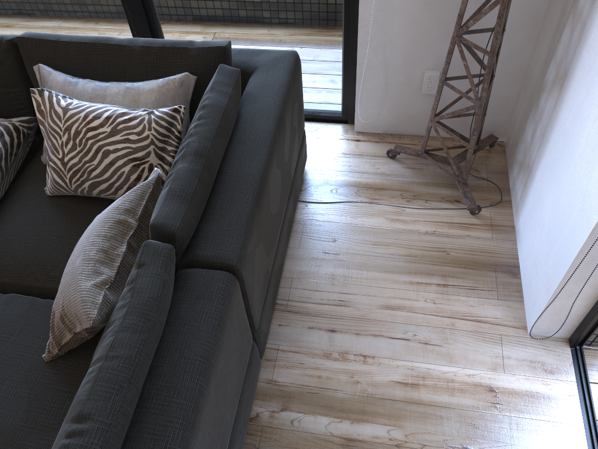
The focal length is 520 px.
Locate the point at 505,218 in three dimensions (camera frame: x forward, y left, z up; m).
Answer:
(2.09, -0.83, 0.06)

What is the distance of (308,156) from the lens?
238 cm

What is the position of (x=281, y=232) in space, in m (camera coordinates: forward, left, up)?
(1.85, 0.06, 0.00)

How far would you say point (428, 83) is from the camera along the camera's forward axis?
2.17 meters

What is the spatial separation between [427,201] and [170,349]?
1361 millimetres

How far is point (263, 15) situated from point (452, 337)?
1494mm

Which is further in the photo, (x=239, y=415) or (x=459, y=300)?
(x=459, y=300)

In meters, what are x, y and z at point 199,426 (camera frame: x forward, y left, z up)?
(1.10, 0.21, -0.41)

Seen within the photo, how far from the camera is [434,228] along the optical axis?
2.08 m

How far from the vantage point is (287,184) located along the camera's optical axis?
1.87 metres

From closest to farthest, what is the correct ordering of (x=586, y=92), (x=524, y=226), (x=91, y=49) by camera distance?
(x=586, y=92) < (x=91, y=49) < (x=524, y=226)

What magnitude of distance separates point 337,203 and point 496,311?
2.50 ft

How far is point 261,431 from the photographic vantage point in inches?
63.6

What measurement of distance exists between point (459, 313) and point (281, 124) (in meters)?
0.91

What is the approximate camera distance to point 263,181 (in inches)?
59.3

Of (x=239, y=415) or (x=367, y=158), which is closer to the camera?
(x=239, y=415)

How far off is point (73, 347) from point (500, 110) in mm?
1911

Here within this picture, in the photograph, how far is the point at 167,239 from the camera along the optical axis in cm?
127

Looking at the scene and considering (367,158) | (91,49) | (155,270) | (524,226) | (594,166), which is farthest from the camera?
(367,158)

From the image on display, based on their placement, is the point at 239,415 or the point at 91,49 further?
the point at 91,49

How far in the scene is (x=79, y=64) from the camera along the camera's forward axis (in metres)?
1.81

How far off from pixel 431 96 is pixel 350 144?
0.42 metres

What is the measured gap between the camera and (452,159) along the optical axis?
222cm
